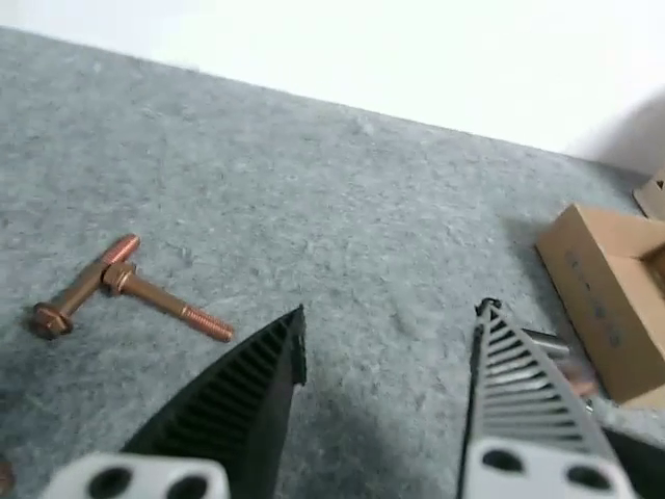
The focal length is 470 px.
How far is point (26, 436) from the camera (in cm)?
20.1
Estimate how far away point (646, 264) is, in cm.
46.1
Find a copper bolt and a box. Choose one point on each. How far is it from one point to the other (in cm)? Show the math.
Copper bolt: pixel (121, 278), depth: about 25.1 cm
Box: pixel (604, 259), depth: about 34.9 cm
Offset across the image: about 31.4 cm
Depth offset = 34.9 - 25.1 = 9.8 cm
Distance = sqrt(offset across the image^2 + depth offset^2) = sqrt(31.4^2 + 9.8^2) = 32.9 cm
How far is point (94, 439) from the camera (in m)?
0.209
